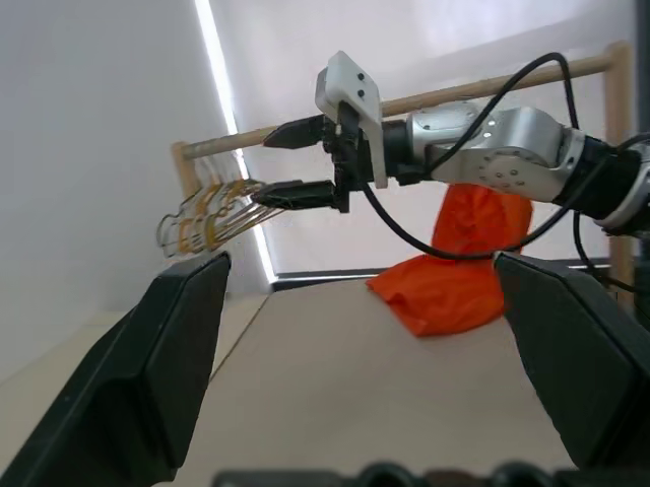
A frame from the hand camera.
In camera coordinates, the spot at [399, 282] has a depth of 27.8 in.
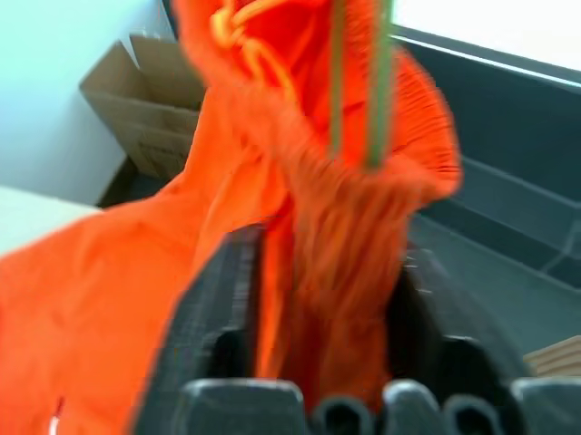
In camera coordinates, the spot at [517, 406] has a depth of 2.1 in.
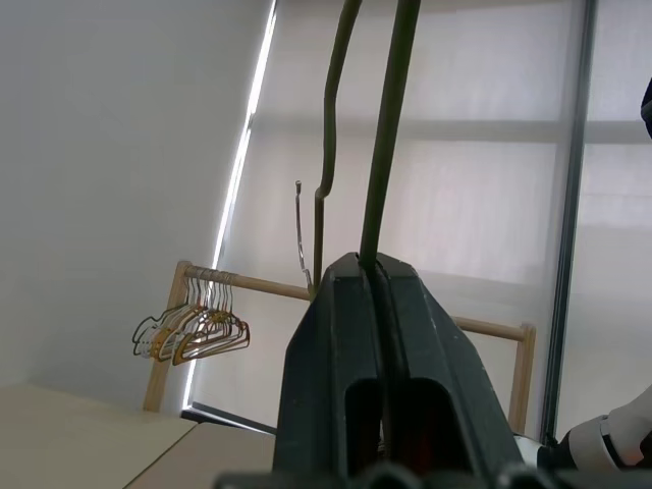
In camera coordinates, the spot at [223, 296] has a depth of 37.0 in.
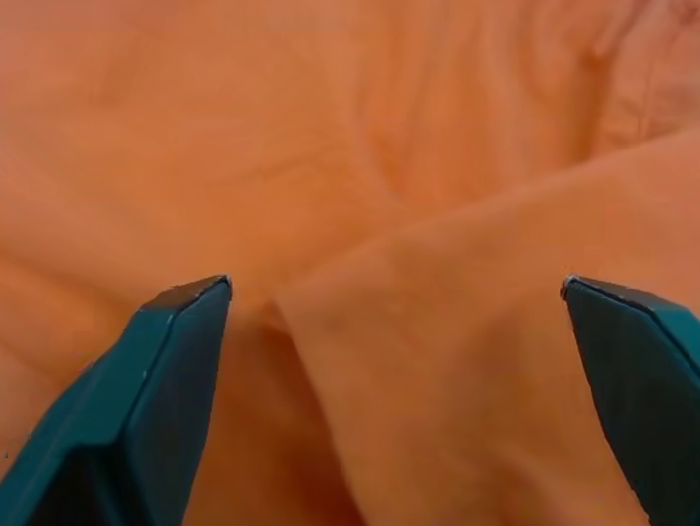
In camera coordinates, the spot at [341, 392] has a depth of 4.2 in.
